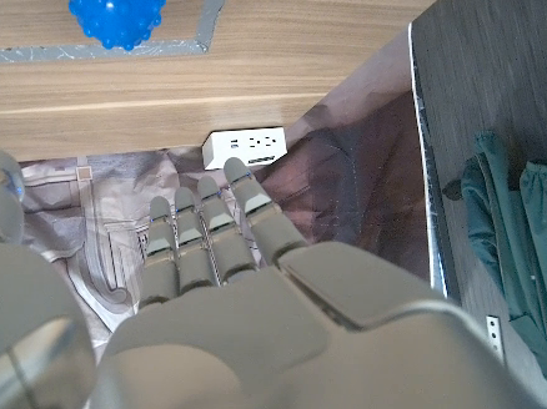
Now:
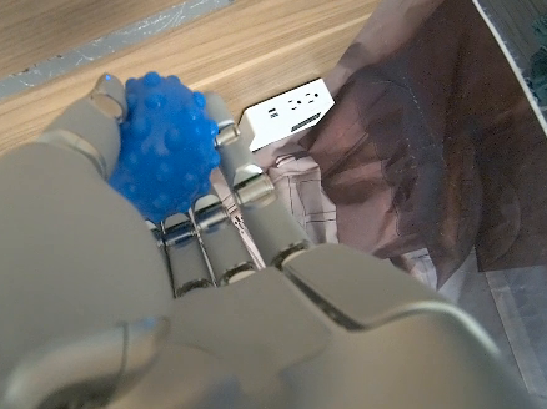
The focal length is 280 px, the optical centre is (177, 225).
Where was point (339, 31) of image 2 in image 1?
[299, 98]
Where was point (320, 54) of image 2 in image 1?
[284, 109]
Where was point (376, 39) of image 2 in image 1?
[340, 107]
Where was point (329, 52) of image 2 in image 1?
[291, 110]
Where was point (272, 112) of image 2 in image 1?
[234, 143]
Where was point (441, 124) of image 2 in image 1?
[366, 197]
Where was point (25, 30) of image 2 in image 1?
[14, 21]
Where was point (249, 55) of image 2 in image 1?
[218, 93]
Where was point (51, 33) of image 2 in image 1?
[38, 29]
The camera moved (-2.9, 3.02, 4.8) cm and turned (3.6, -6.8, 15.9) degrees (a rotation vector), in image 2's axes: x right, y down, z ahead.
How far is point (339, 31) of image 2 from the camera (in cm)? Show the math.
Same point in image 1: (299, 98)
Lens distortion: small, but non-square pixels can throw off triangulation
Depth ≈ 35.9 cm
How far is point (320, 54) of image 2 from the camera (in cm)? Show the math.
Same point in image 1: (284, 109)
Lens distortion: small, but non-square pixels can throw off triangulation
Depth ≈ 39.3 cm
